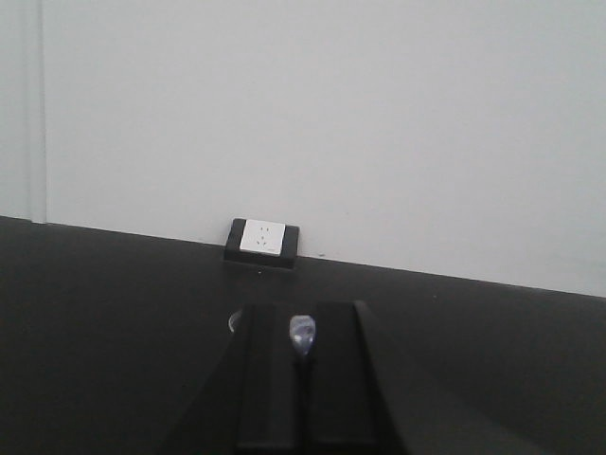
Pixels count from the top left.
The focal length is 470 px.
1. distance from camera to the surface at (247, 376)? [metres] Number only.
0.09
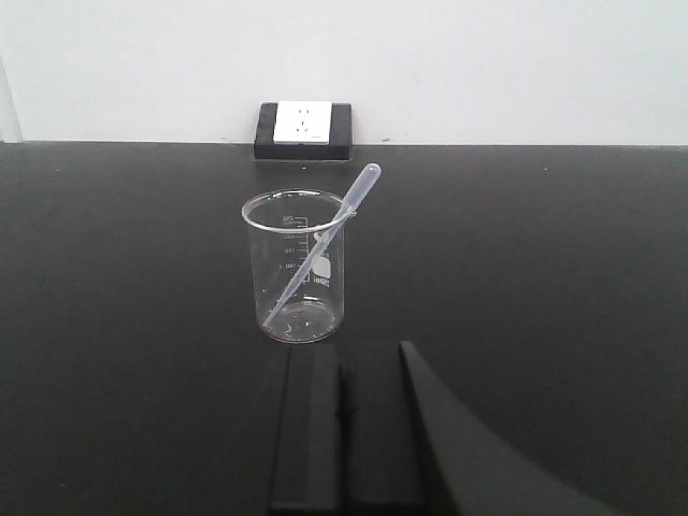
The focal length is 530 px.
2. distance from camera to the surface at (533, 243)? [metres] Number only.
0.54
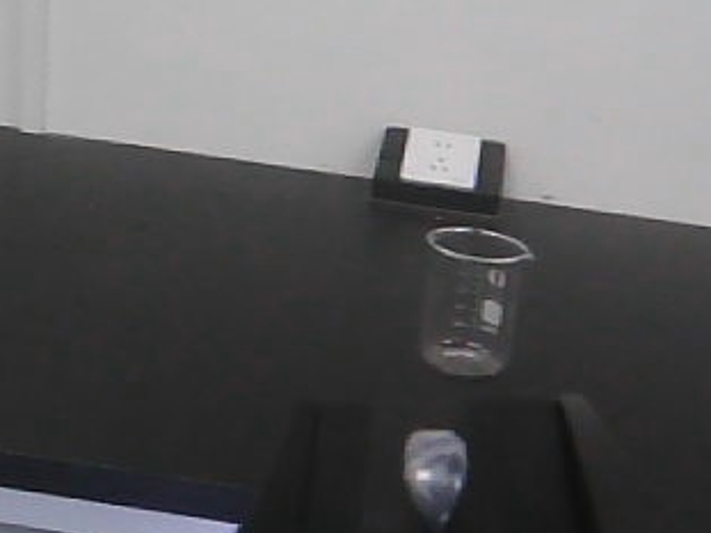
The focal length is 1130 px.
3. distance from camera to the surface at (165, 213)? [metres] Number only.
1.15
